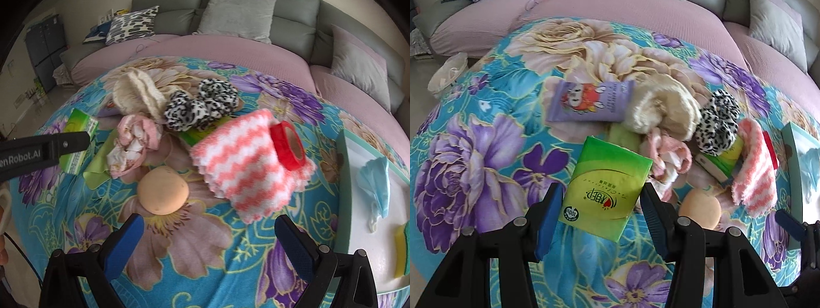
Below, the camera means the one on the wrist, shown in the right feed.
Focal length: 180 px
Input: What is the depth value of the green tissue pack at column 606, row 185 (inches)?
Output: 4.5 inches
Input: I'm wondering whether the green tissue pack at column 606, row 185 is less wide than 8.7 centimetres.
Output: yes
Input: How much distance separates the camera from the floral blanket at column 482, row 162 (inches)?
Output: 7.4 inches
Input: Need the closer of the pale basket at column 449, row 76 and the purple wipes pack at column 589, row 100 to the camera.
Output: the purple wipes pack
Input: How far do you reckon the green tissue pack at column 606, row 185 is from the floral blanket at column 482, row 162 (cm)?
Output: 16.4 centimetres
